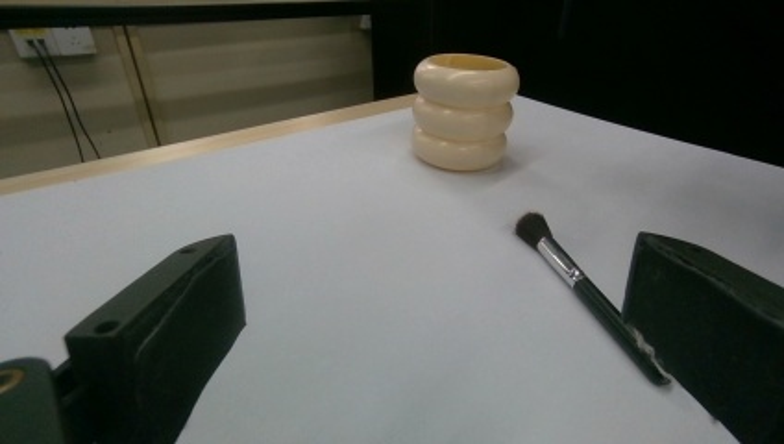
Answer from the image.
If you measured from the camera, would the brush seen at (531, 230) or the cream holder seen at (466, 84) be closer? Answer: The brush.
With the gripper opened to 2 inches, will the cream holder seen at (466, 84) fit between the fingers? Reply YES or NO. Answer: NO.
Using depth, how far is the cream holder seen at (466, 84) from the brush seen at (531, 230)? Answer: 14.7 centimetres.
